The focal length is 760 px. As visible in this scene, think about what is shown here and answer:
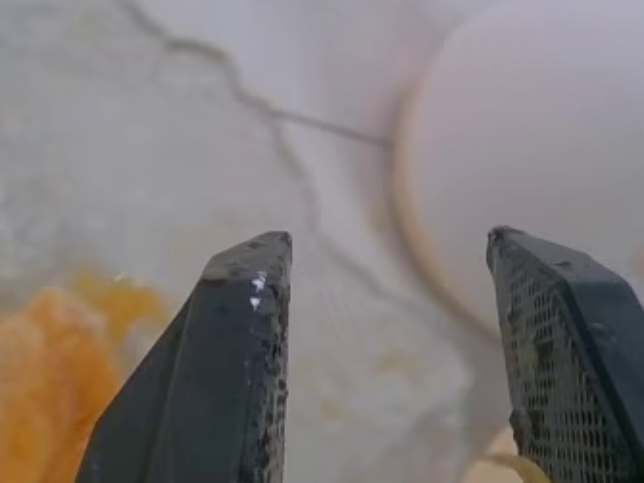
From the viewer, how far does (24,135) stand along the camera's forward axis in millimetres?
171

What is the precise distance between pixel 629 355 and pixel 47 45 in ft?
0.53

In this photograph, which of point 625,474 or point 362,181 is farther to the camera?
point 362,181

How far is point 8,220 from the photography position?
162mm

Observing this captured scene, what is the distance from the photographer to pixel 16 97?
0.17 m

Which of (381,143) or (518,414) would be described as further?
(381,143)

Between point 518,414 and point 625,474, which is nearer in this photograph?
point 625,474

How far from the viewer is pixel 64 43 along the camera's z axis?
18.8cm

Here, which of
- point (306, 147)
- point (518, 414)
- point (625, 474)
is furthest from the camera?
point (306, 147)

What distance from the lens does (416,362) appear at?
10.09 inches

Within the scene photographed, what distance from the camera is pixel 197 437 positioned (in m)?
0.06

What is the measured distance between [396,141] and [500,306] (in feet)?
0.63

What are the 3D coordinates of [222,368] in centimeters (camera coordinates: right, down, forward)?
(-0.9, 1.1, 6.8)

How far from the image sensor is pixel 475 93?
26.3 cm

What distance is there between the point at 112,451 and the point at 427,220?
0.722ft

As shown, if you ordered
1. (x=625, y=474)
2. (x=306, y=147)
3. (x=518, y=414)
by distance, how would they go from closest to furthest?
1. (x=625, y=474)
2. (x=518, y=414)
3. (x=306, y=147)

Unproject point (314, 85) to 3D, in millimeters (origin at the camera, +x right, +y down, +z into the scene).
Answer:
(-3, -56, 272)

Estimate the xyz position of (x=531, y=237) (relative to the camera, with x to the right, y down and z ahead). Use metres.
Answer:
(0.026, -0.001, 0.096)

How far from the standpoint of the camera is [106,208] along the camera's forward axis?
18.2 centimetres

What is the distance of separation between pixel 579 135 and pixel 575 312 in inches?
7.25

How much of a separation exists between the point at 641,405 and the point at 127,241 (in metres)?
0.14

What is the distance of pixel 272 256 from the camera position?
0.09 meters
